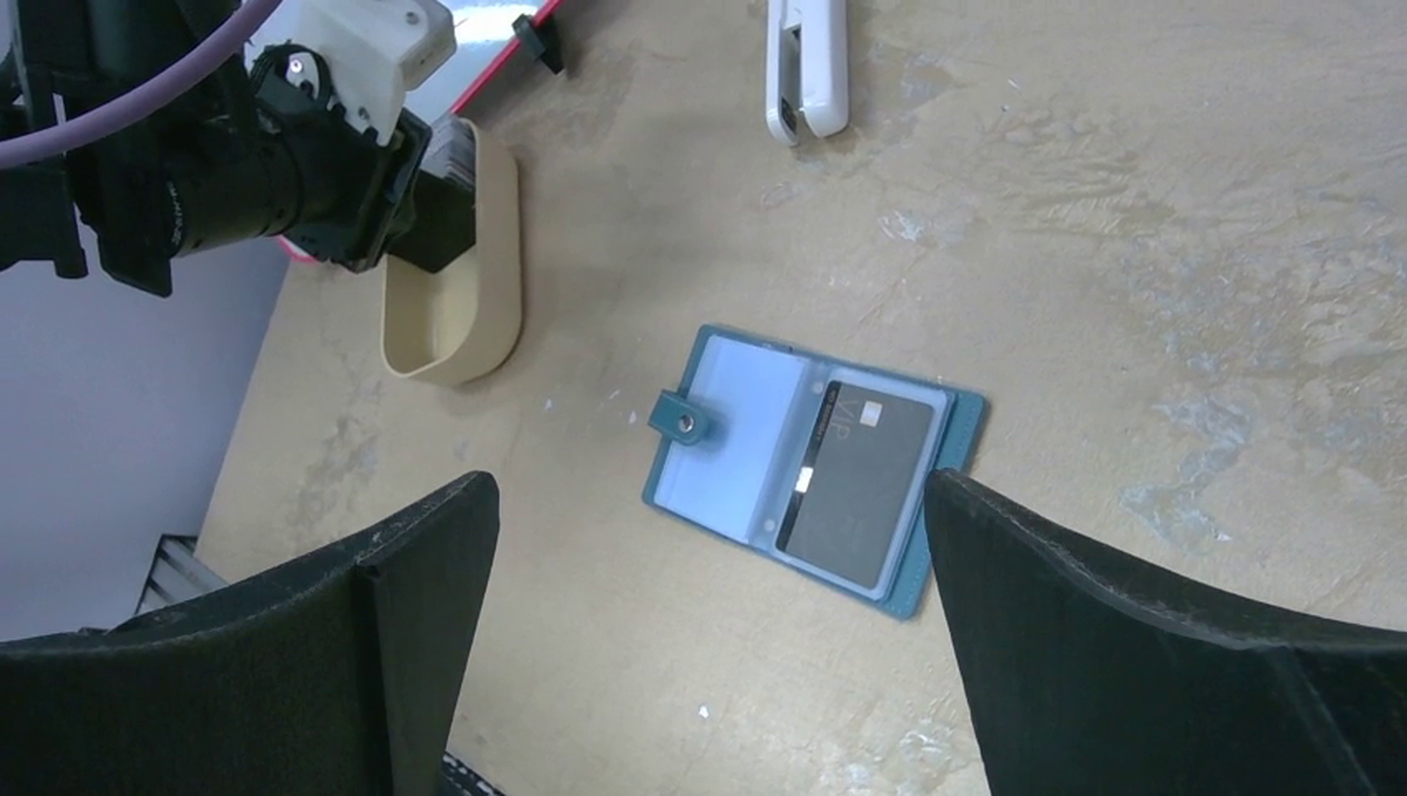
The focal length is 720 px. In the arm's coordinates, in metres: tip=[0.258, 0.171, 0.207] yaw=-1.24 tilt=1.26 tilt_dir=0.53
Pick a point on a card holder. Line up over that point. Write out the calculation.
Card holder: at (808, 438)
Going straight down, the gripper lands at: (960, 563)
Error right in the picture ≈ -0.062 m
Error up in the picture ≈ 0.062 m
Picture right, in the arm's axes = (cos(yaw), sin(yaw)) = (cos(-1.24), sin(-1.24)) = (0.325, -0.946)
Picture up, in the arm's axes = (-sin(yaw), cos(yaw)) = (0.946, 0.325)
Move = error right × picture right + error up × picture up = -0.062 × (0.325, -0.946) + 0.062 × (0.946, 0.325) = (0.039, 0.079) m
New position = tip + move = (0.258, 0.171) + (0.039, 0.079) = (0.297, 0.250) m
Length of the move = √(0.039² + 0.079²) = 0.088 m
Lined up before moving (within 0.02 m)? 0.088 ≥ 0.02, so no
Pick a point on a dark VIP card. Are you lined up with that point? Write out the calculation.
Dark VIP card: at (837, 531)
Going straight down, the gripper lands at: (960, 563)
Error right in the picture ≈ -0.051 m
Error up in the picture ≈ 0.017 m
Picture right, in the arm's axes = (cos(yaw), sin(yaw)) = (cos(-1.24), sin(-1.24)) = (0.325, -0.946)
Picture up, in the arm's axes = (-sin(yaw), cos(yaw)) = (0.946, 0.325)
Move = error right × picture right + error up × picture up = -0.051 × (0.325, -0.946) + 0.017 × (0.946, 0.325) = (0.000, 0.054) m
New position = tip + move = (0.258, 0.171) + (0.000, 0.054) = (0.258, 0.225) m
Length of the move = √(0.000² + 0.054²) = 0.054 m
Lined up (within 0.02 m)? 0.054 ≥ 0.02, so no
